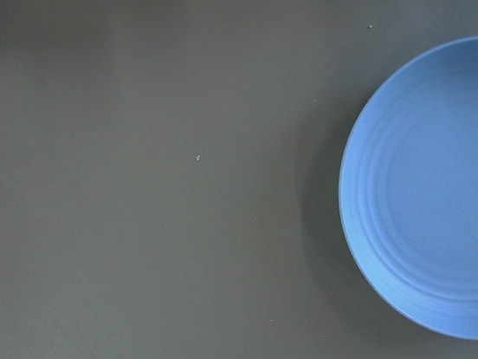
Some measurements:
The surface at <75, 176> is 0 inches above the table.
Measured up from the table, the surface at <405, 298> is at 1 inch.
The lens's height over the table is 13 inches.
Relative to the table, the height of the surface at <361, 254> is 1 inch.
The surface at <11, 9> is 0 inches above the table.
